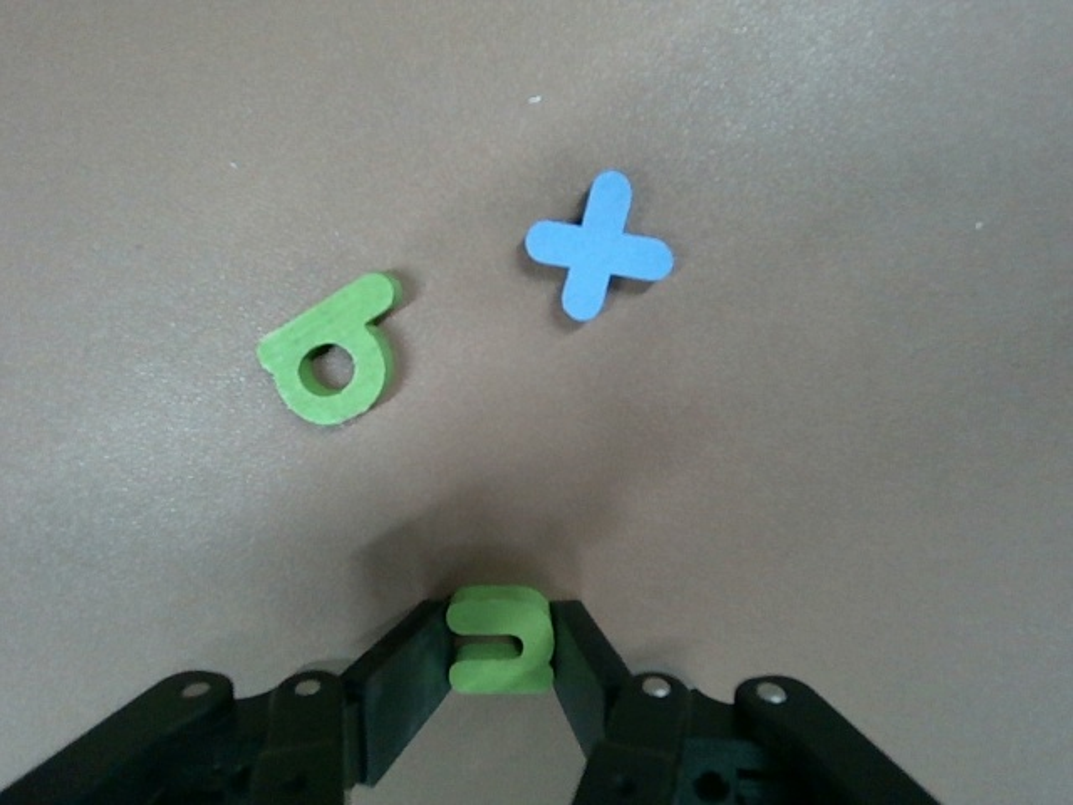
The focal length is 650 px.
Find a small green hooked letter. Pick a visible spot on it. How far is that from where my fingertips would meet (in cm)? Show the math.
Where the fingertips would meet: pixel (501, 655), depth ≈ 16.4 cm
Small green hooked letter: pixel (500, 638), depth ≈ 15.1 cm
Ahead = object depth - fingertip depth = 15.1 - 16.4 = -1.3 cm
Right of the fingertips ≈ 0.1 cm
Down from the fingertips ≈ -0.9 cm
Total distance = √(ahead² + right² + down²) = √((-1.3)² + 0.1² + (-0.9)²) = 1.6 cm
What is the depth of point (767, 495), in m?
0.147
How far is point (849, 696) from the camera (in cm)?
15.5
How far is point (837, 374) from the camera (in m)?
0.142
